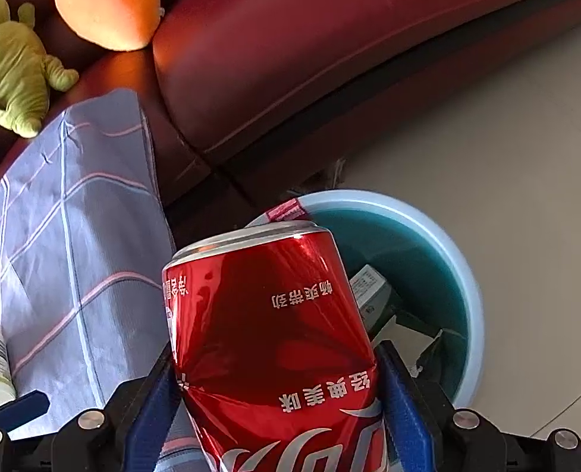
estimated depth of the surface at x=467, y=174 (cm): 71.7
farther from camera (the surface at x=6, y=349 vs the surface at x=480, y=311): surface at x=6, y=349
line length the surface at x=496, y=263 to the surface at x=313, y=147 (cm): 41.1
